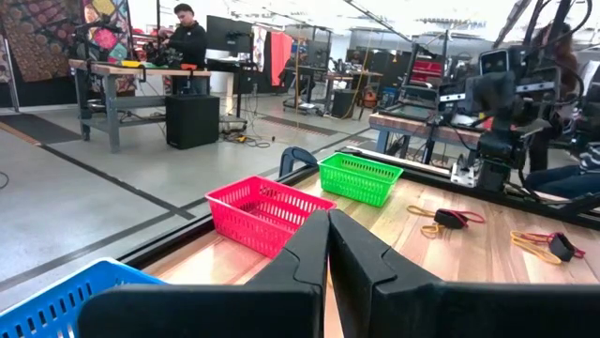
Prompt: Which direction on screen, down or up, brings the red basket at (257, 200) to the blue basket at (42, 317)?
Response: Down

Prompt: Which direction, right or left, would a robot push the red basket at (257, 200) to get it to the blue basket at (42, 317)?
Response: Left

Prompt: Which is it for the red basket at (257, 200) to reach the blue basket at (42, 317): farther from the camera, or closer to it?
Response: Closer

